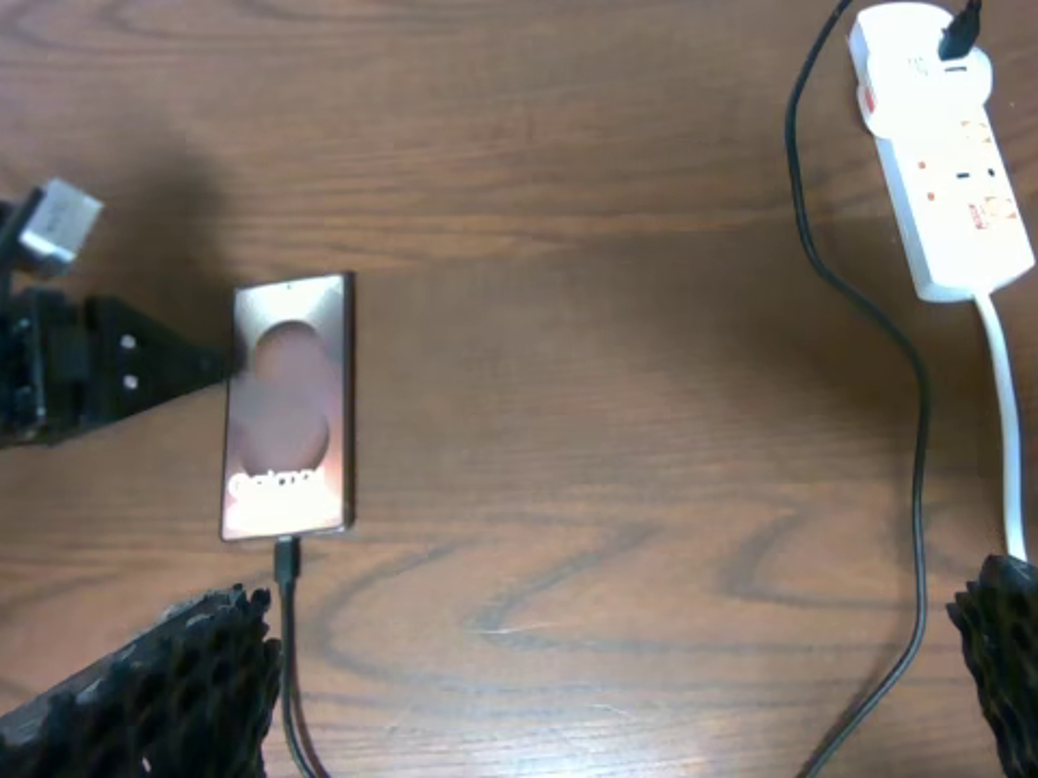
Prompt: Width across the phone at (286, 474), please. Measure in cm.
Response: 7.7 cm

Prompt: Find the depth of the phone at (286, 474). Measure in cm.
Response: 40.8 cm

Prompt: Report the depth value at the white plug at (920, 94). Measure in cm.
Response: 40.5 cm

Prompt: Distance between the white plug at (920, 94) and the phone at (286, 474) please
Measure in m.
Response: 0.430 m

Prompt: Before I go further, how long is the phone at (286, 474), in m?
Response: 0.159 m

